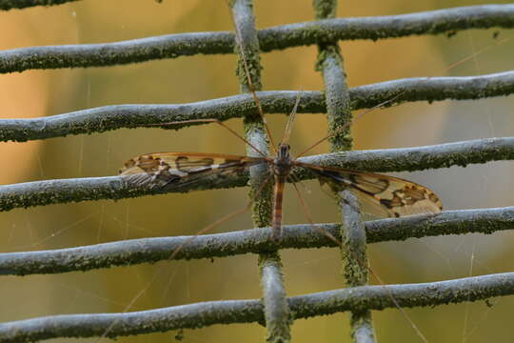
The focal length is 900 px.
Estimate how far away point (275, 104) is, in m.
0.136
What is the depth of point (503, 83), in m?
0.137
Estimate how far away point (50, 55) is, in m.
0.135
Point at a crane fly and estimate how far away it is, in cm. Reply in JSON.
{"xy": [280, 170], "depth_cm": 13.9}
